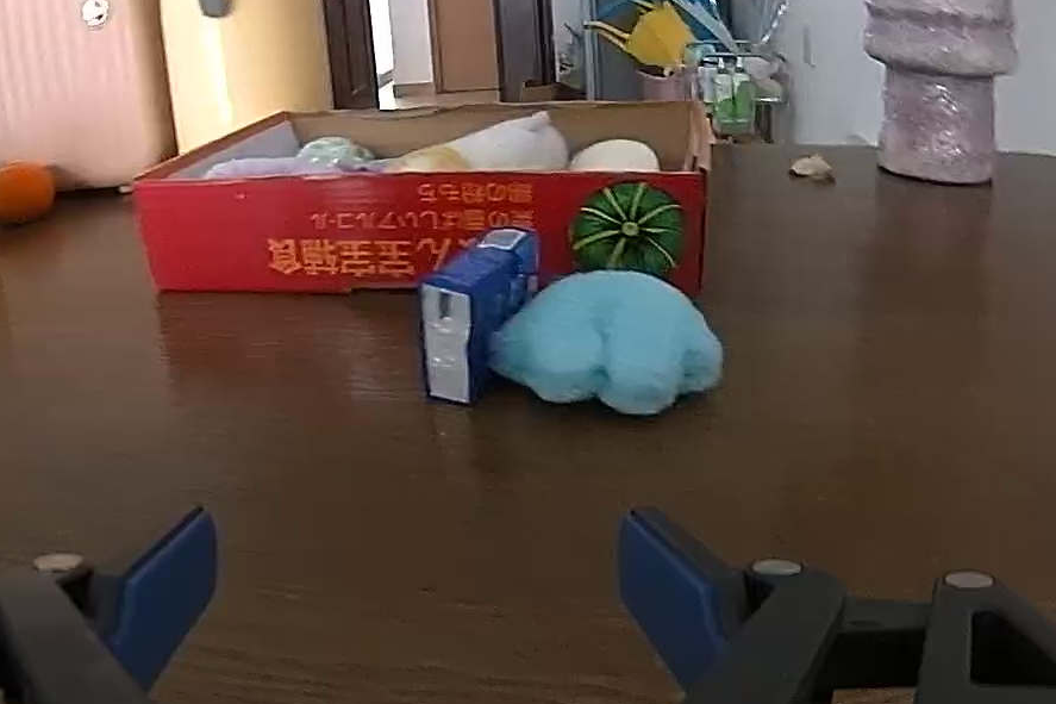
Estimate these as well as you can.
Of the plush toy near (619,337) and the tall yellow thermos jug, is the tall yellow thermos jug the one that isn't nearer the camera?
yes
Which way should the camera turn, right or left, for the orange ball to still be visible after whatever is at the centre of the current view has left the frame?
left
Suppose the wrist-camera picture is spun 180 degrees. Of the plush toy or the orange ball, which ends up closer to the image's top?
the plush toy
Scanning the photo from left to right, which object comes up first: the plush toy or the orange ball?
the orange ball
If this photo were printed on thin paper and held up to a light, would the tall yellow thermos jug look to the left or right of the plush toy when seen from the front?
left
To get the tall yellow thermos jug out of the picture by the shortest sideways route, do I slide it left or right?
left
